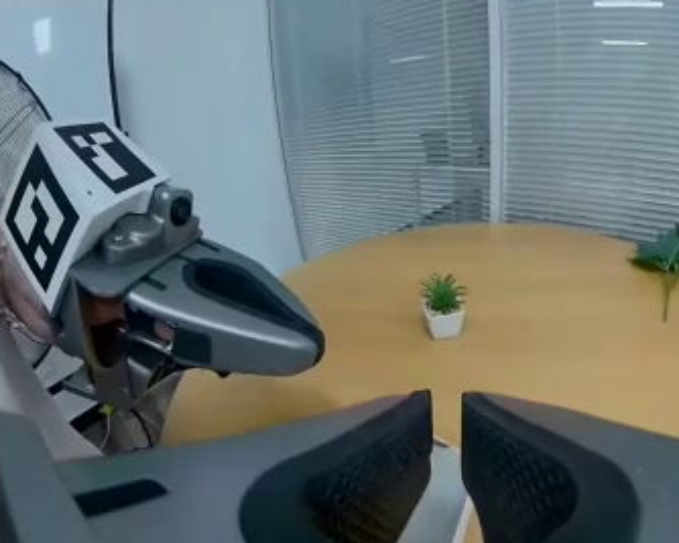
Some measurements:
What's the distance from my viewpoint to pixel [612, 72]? 48.9 cm
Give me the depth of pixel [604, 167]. 60.4 cm
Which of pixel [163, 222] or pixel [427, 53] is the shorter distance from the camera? pixel [163, 222]
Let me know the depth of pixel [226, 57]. 155.6 cm
